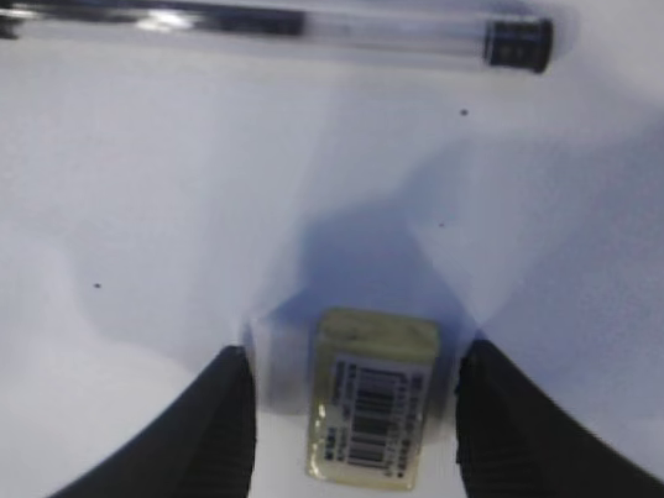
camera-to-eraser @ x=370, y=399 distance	11.1 cm
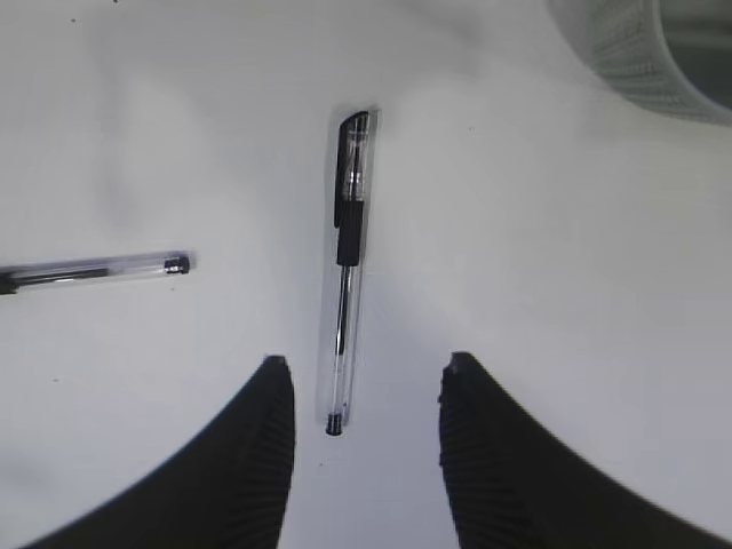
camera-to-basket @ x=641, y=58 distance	16.4 cm
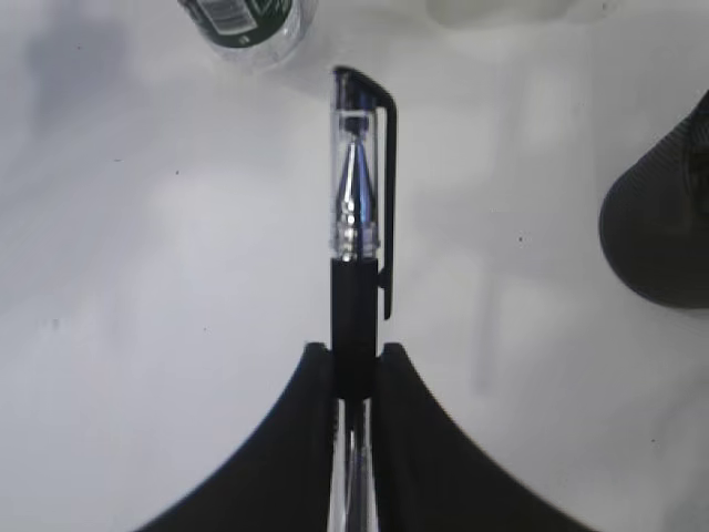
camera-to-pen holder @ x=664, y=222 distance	20.5 cm
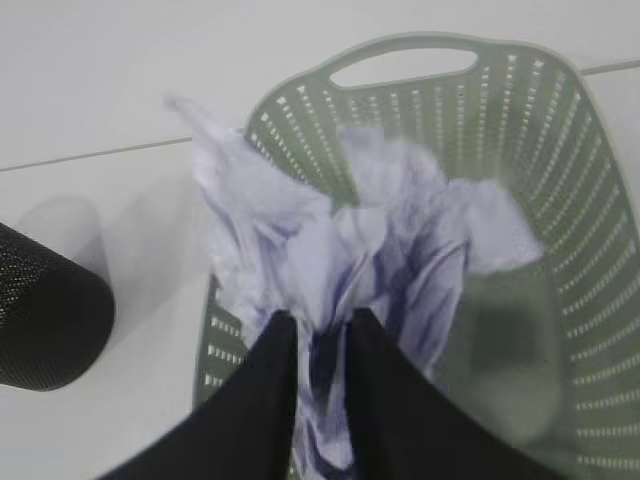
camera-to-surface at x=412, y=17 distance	35.7 cm
